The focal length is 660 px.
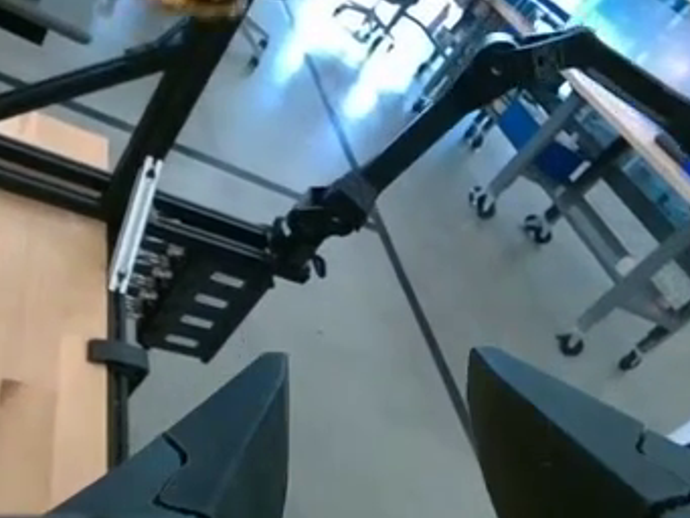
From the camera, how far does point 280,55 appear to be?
443.3 cm

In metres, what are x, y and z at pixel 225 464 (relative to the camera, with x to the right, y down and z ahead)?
(-0.012, 0.021, 0.067)

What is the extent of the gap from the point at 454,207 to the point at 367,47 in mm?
1760

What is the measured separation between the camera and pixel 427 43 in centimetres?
506.2

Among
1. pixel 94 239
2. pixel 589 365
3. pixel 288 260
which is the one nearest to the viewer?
pixel 94 239

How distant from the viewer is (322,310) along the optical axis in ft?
8.264

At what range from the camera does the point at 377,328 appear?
8.690 feet

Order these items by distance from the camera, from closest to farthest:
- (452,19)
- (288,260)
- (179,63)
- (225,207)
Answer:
(179,63), (288,260), (225,207), (452,19)

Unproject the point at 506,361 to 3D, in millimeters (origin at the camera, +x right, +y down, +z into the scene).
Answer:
(24, 15, 100)

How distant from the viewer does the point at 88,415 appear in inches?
22.45

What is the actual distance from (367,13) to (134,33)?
2.397 m

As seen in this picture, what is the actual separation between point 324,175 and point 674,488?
3.429 m

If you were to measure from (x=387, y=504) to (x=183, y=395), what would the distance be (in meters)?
0.702

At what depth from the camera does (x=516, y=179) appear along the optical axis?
4378mm

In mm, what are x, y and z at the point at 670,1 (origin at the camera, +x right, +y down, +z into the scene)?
(2417, -1920, 4956)

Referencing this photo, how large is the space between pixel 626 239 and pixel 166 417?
311.1 centimetres

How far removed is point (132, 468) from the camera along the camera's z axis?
0.066 m

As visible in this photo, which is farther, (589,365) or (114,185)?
(589,365)

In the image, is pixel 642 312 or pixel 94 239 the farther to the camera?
pixel 642 312

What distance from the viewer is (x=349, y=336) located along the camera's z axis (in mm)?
2496

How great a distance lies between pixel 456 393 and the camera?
2.639m

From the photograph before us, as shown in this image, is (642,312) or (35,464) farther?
(642,312)

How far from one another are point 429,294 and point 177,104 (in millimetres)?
2507
